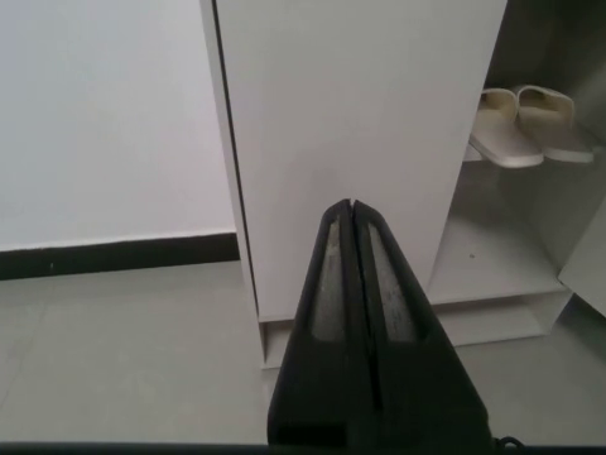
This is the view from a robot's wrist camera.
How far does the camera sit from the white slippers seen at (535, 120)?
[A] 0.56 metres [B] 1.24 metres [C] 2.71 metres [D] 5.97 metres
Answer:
A
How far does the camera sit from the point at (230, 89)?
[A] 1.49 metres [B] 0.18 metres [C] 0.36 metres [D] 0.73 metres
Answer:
C
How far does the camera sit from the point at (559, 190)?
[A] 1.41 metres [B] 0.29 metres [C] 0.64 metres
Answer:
C
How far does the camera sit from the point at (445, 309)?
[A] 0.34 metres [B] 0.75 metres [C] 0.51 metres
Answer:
B
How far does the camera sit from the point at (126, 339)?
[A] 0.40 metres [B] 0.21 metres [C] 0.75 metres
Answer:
C
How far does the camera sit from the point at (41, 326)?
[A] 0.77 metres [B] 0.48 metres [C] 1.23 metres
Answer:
A
